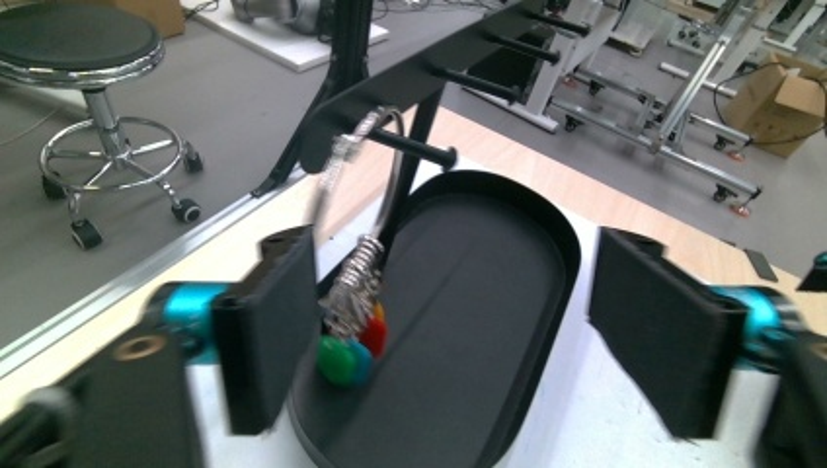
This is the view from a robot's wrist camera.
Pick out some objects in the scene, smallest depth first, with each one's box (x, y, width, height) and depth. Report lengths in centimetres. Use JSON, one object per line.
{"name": "black hook rack", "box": [295, 0, 249, 174], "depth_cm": 18.8}
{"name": "black oval tray", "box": [289, 172, 290, 296], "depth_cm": 36.0}
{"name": "black smartphone", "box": [743, 250, 35, 31], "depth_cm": 48.4}
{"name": "black round stool", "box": [0, 4, 203, 246], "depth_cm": 82.1}
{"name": "metal wheeled frame", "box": [550, 37, 211, 177], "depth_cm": 190.7}
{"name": "cardboard box", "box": [724, 53, 103, 105], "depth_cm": 200.4}

